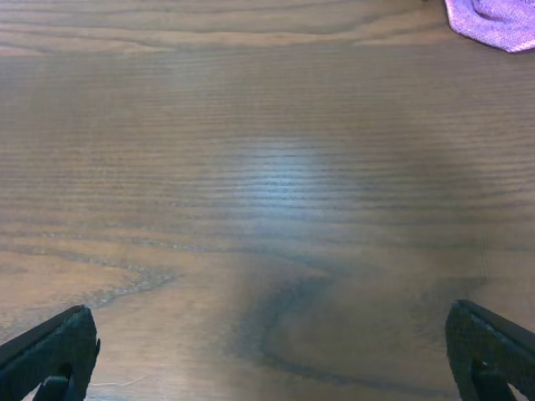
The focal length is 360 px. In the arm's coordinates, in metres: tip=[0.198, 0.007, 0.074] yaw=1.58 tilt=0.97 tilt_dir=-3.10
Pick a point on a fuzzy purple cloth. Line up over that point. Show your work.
Fuzzy purple cloth: pixel (515, 26)
Going straight down, the gripper lands at: (273, 367)
Gap right in the image ≈ 0.177 m
Gap up in the image ≈ 0.220 m
Image right, in the arm's axes = (cos(yaw), sin(yaw)) = (cos(1.58), sin(1.58)) = (-0.009, 1.000)
Image up, in the arm's axes = (-sin(yaw), cos(yaw)) = (-1.000, -0.009)
Move = gap right * image right + gap up * image up = 0.177 * (-0.009, 1.000) + 0.220 * (-1.000, -0.009) = (-0.222, 0.175) m
Goal = tip + move = (0.198, 0.007) + (-0.222, 0.175) = (-0.024, 0.182) m
Distance to move = sqrt((-0.222)^2 + 0.175^2) = 0.283 m
Lined up before moving (within 0.02 m)? 0.283 >= 0.02, so no
